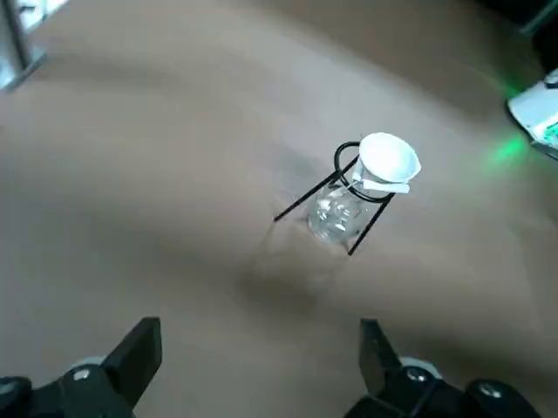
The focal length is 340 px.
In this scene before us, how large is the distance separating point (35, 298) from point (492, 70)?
1207 millimetres

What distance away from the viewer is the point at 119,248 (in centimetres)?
36.3

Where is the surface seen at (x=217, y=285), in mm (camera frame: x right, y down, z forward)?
(-72, 81, 385)

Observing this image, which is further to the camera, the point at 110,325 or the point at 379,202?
the point at 379,202

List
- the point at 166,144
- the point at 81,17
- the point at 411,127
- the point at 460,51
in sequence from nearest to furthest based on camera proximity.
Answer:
the point at 166,144 < the point at 81,17 < the point at 411,127 < the point at 460,51

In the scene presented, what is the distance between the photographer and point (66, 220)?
0.356 m

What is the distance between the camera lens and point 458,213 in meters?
0.614

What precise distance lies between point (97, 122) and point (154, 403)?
33.4cm

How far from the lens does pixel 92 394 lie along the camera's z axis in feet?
0.276

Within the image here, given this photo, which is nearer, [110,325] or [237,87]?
[110,325]

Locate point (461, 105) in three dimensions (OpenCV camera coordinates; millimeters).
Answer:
(440, -263, 816)

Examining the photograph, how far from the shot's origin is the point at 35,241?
13.22 inches

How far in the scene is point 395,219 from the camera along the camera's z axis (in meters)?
0.544

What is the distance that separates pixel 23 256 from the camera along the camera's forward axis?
0.326m

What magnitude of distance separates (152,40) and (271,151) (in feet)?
0.857

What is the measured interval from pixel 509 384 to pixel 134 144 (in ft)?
1.993

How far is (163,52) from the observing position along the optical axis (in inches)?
20.71
